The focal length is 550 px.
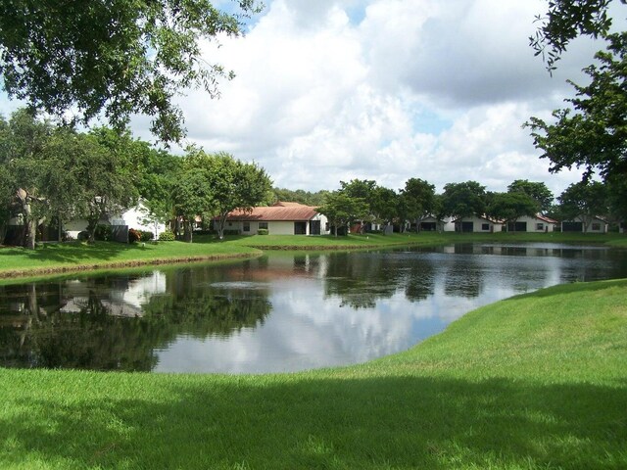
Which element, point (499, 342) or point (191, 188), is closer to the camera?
point (499, 342)

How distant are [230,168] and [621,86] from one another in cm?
5094

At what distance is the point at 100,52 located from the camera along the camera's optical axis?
7984mm

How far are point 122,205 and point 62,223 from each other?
27.3 feet

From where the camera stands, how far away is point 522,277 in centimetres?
3553

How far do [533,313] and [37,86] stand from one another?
1569 cm

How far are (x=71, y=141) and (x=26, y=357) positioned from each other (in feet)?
92.7

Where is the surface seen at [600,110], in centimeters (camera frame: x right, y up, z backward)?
(1060, 462, -2023)

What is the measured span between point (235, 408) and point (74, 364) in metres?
9.07

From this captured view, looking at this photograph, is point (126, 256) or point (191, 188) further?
point (191, 188)

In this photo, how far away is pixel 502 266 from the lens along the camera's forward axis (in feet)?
142

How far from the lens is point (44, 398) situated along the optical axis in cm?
746

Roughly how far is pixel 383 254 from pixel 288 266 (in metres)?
17.9

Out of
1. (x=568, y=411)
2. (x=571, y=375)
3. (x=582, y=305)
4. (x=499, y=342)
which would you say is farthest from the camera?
(x=582, y=305)

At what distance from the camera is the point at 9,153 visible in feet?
124

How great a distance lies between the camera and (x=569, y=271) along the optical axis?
38.8 metres

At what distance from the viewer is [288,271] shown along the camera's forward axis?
3981 centimetres

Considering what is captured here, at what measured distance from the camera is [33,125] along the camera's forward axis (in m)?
38.1

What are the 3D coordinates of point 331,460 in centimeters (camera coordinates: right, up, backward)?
(16, -199, -483)

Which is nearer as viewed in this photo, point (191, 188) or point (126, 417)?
point (126, 417)

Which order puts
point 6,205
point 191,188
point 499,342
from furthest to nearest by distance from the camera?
1. point 191,188
2. point 6,205
3. point 499,342

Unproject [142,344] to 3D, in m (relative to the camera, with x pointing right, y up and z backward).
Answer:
(-5.24, -3.35, -16.75)

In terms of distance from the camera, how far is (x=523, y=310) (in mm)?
19000
